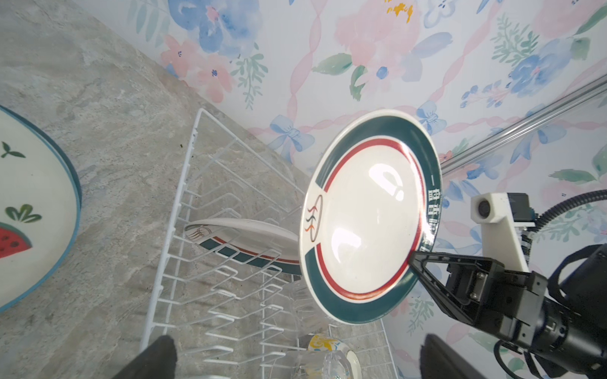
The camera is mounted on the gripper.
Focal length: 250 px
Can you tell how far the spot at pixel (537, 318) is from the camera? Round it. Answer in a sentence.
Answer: From where the picture was taken, the spot at pixel (537, 318) is about 0.24 metres away.
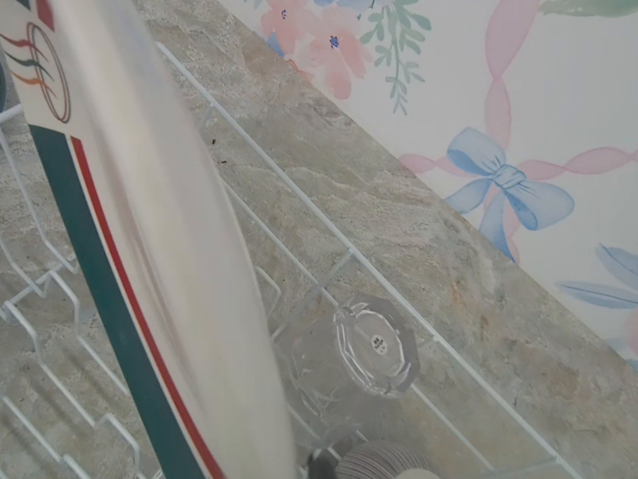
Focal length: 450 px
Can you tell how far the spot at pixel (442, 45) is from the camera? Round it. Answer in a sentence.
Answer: From where the picture was taken, the spot at pixel (442, 45) is about 0.46 metres away.
